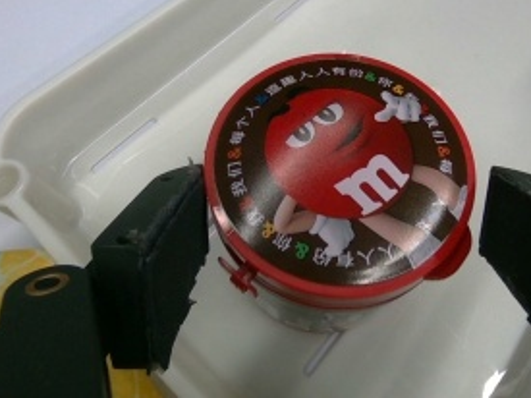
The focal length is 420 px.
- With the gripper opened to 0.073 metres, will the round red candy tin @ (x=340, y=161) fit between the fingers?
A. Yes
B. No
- A.
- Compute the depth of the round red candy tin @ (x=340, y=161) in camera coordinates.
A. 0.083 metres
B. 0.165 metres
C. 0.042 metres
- A.
